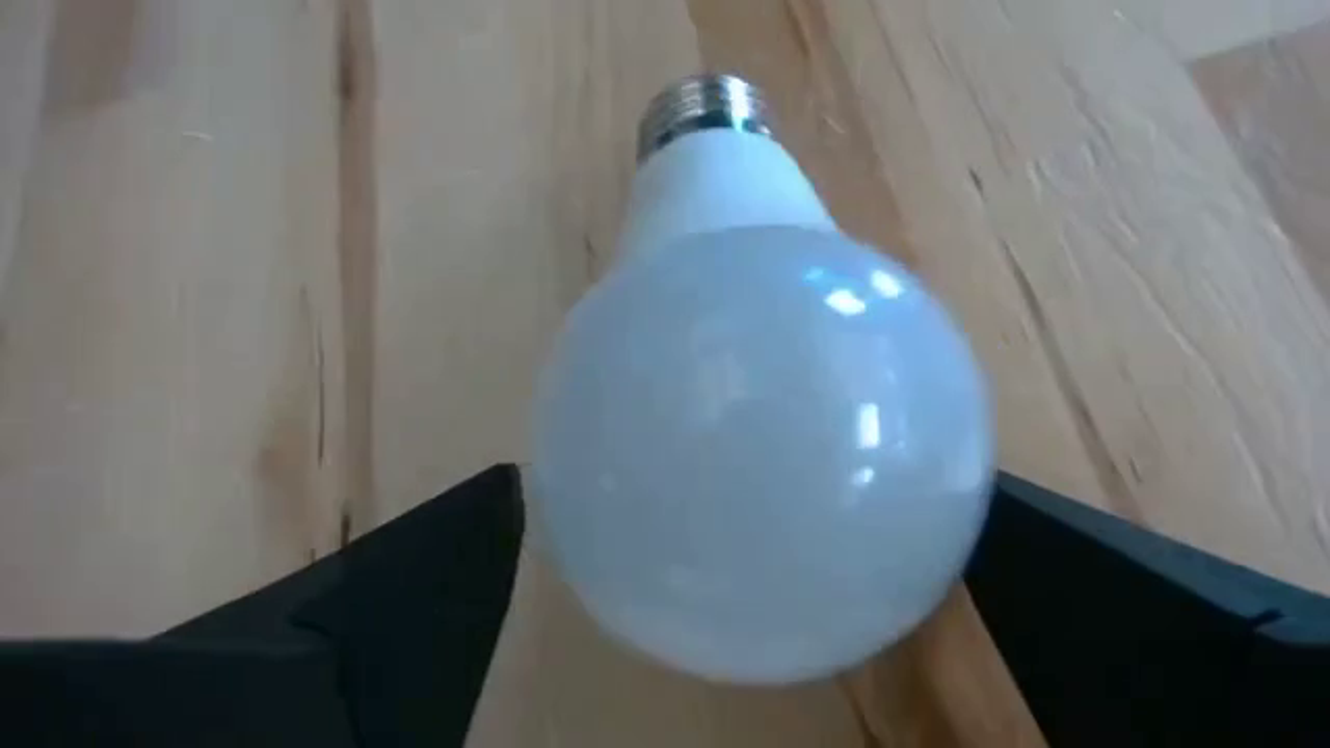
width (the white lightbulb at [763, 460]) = 2.1 inches
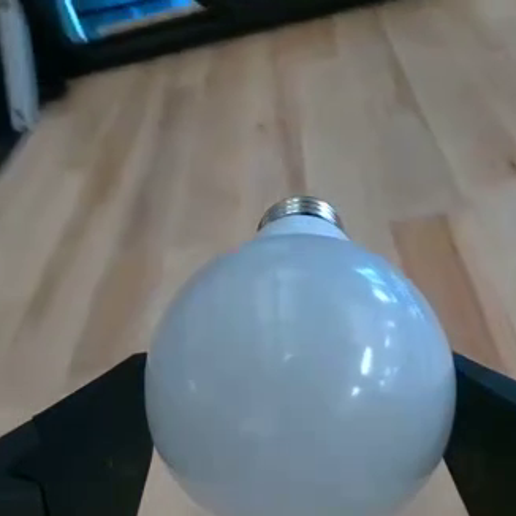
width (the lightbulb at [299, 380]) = 2.1 inches
